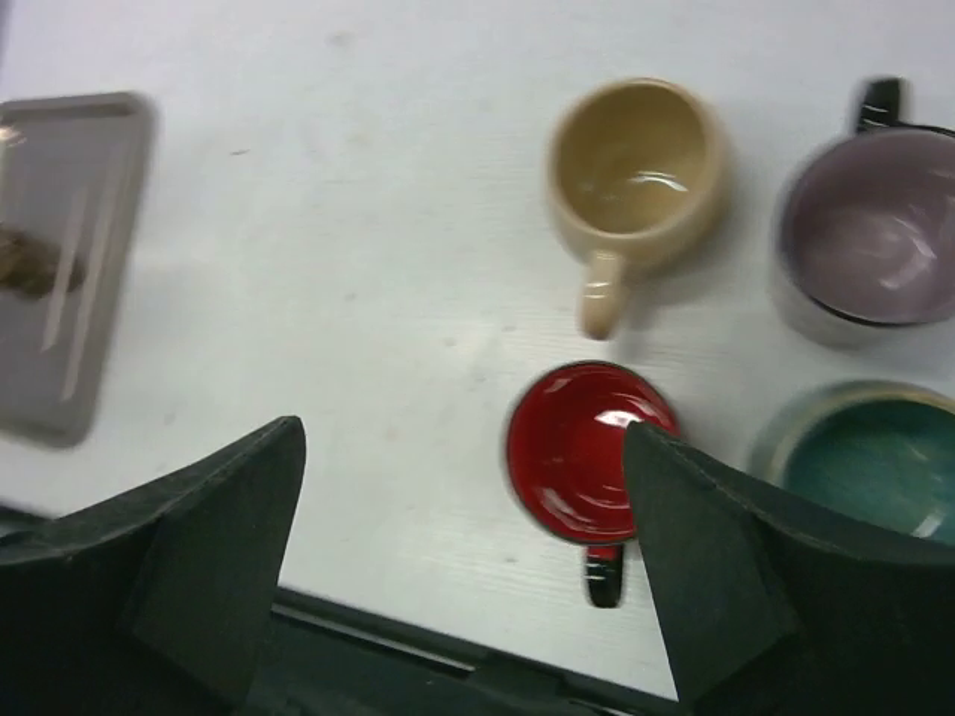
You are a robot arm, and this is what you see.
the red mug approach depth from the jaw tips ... 4.3 inches.
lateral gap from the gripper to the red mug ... 2.3 inches to the right.
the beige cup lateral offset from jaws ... 3.9 inches to the right.
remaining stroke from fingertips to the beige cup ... 8.8 inches.
